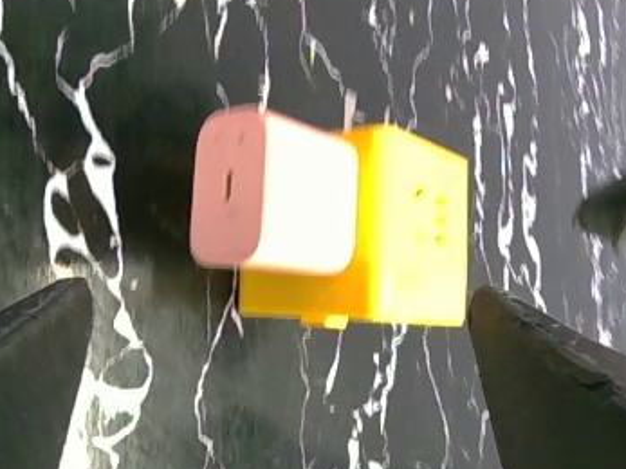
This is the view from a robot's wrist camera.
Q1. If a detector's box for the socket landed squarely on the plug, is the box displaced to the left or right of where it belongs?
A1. left

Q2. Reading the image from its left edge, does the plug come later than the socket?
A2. no

